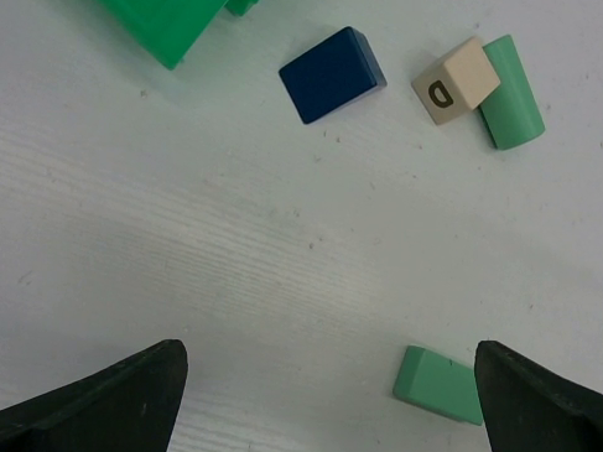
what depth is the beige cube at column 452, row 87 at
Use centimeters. Approximately 25.5 cm.
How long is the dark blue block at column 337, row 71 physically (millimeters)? 44 mm or so.
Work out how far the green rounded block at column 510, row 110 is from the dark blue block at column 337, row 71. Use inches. They're about 4.2 in apart.
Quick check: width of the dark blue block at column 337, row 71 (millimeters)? Somewhere near 29 mm.
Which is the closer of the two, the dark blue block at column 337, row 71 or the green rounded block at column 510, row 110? The nearer one is the dark blue block.
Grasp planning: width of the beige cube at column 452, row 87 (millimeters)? Something like 41 mm.
